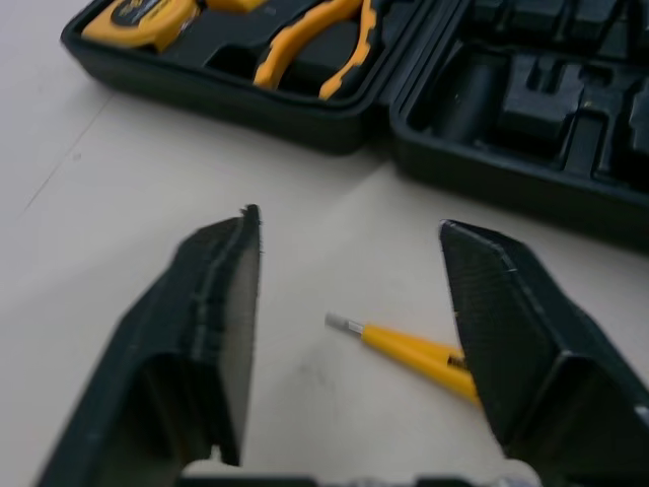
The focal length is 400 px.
distance from camera to the screwdriver at (415, 350)?
0.143 m.

What is the true 3D distance from the spot at pixel (608, 21) to the screwdriver at (415, 350)?
0.196 m.

Which is at less depth: the spot at pixel (126, 15) or the spot at pixel (581, 35)?
The spot at pixel (581, 35).

Could you check if the spot at pixel (70, 429) is closer to the camera than 0.1 m? Yes or no?
Yes.

Distance, the spot at pixel (126, 15) to the spot at pixel (70, 429)?
0.261 m.

Looking at this photo, what's the depth of the spot at pixel (608, 21)?
0.199 m.

Given the spot at pixel (544, 94) and the spot at pixel (198, 291), return the one farther from the camera.
The spot at pixel (544, 94).

Distance of the spot at pixel (625, 113) from camera < 0.4 m? Yes or no?
Yes.

